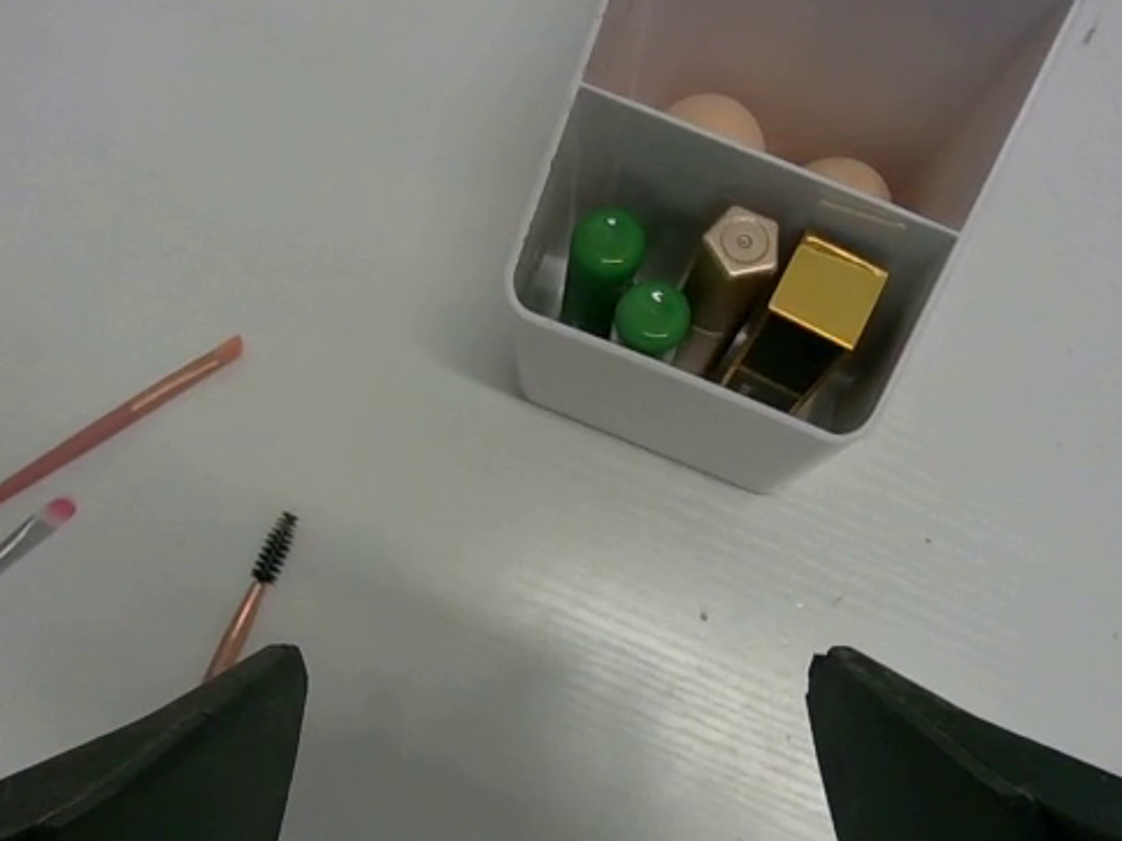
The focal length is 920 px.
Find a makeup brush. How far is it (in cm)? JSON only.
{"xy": [272, 551], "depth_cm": 27.1}
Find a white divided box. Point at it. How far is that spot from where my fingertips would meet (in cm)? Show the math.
Where the fingertips would meet: pixel (554, 667), depth ~ 14.9 cm
White divided box: pixel (897, 68), depth ~ 22.9 cm
Ahead = object depth - fingertip depth = 22.9 - 14.9 = 8.0 cm
Right of the fingertips ~ 8.5 cm
Down from the fingertips ~ -13.9 cm
Total distance = sqrt(ahead**2 + right**2 + down**2) = sqrt(8.0**2 + 8.5**2 + (-13.9)**2) = 18.2 cm
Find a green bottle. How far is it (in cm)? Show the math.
Pixel: (609, 242)
Edges: (570, 258), (631, 281)
Size in pixels = sqrt((631 - 570)**2 + (281 - 258)**2) = 65 px
Physical size ~ 1.6 cm
Depth = focal length * physical size / size in pixels = 920 * 1.6 / 65 = 22.6 cm
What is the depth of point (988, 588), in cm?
28.1
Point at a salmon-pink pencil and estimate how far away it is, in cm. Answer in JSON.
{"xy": [226, 354], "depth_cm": 28.1}
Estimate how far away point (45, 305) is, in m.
0.282
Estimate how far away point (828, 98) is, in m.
0.250
